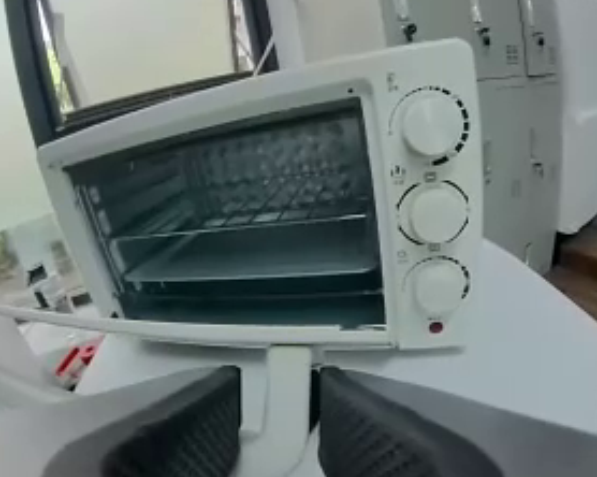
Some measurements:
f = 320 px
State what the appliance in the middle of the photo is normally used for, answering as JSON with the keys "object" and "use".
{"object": "toaster oven", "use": "baking, toasting and heating food"}
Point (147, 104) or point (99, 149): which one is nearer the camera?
point (99, 149)
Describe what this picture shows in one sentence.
A white toaster oven with three round knobs stands on a white table, with a gripper's dark ridged fingers in front of it and grey lockers behind.
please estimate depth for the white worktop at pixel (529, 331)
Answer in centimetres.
30.5
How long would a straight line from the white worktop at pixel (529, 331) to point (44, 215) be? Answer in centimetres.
147.4
